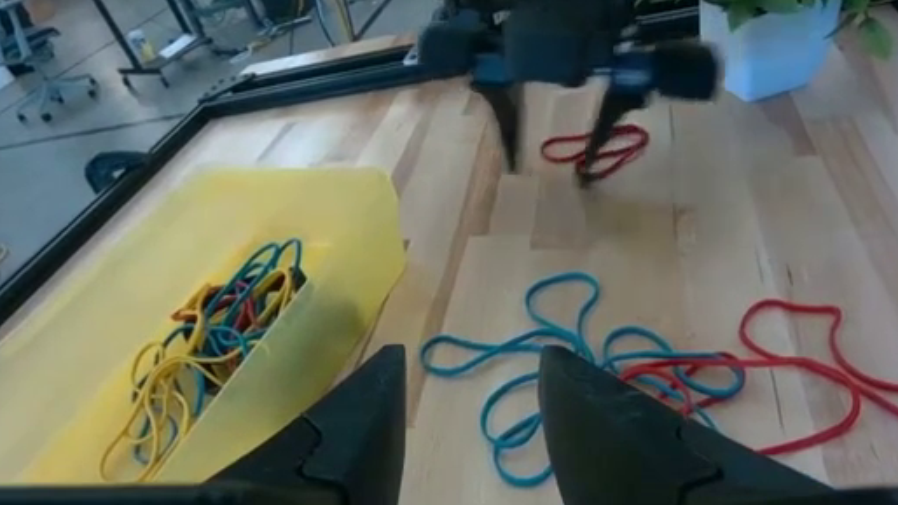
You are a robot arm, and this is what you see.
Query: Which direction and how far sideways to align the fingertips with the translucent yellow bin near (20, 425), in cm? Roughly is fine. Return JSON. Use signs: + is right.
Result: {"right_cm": -26}
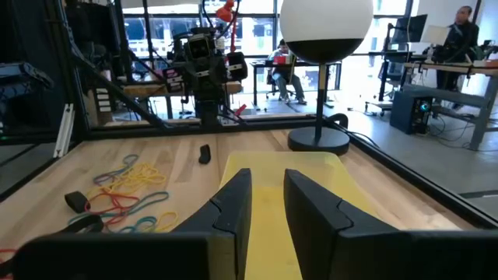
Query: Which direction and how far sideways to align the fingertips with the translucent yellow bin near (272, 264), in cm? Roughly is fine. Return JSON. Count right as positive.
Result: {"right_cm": 2}
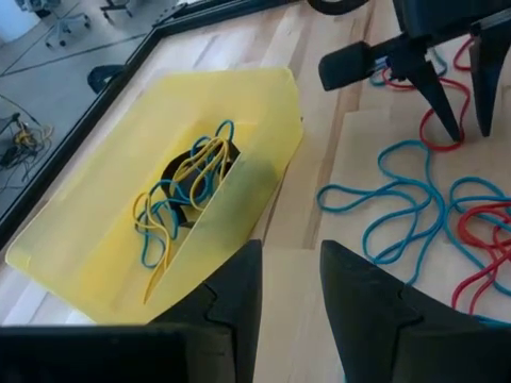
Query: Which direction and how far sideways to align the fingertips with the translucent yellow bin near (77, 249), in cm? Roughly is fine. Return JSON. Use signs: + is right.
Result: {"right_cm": -20}
